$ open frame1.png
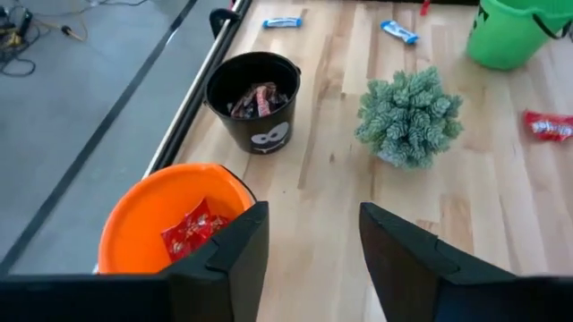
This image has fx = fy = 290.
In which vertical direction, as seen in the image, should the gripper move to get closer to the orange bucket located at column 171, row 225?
down
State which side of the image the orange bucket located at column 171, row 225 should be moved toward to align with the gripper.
right
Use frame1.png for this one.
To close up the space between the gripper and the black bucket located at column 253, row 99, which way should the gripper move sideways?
left
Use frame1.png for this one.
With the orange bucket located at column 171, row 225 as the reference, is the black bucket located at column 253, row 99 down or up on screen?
up
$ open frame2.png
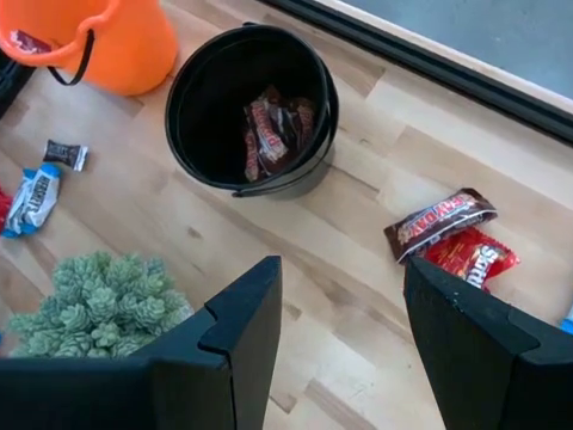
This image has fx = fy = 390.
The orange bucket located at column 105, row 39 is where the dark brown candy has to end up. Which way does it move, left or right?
left
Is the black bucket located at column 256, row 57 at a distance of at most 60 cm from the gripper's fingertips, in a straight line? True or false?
true
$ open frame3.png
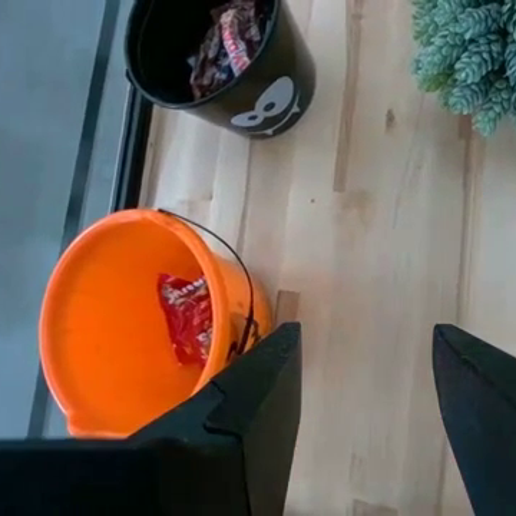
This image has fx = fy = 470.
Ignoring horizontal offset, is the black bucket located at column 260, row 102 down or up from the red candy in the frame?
up
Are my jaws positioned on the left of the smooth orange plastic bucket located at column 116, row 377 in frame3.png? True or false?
false
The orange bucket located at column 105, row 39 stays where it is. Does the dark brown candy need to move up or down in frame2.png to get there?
up
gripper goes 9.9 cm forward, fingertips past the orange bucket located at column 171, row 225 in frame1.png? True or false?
false
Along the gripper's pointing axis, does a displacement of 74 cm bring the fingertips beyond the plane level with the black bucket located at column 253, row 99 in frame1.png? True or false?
true
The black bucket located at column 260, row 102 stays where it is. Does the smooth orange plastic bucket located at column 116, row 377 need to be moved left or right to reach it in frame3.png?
right
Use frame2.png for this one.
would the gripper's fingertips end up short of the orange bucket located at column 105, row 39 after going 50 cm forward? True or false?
false
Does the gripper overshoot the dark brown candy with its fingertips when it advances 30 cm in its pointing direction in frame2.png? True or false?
true
